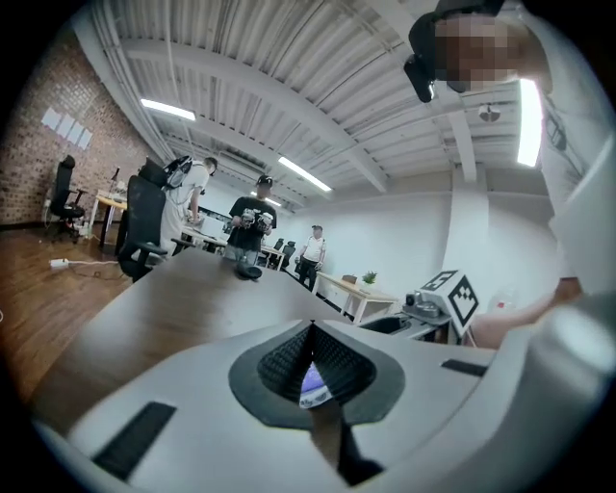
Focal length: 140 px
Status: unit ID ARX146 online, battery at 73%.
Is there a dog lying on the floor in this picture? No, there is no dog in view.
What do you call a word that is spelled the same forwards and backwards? It is called a palindrome.
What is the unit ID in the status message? ARX146
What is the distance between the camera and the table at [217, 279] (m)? Roughly 0.55 m
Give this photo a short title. Fisheye view of a busy office workspace
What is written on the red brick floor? The floor isn't red brick; it looks like brown wood, and the brick is on the wall at the left.
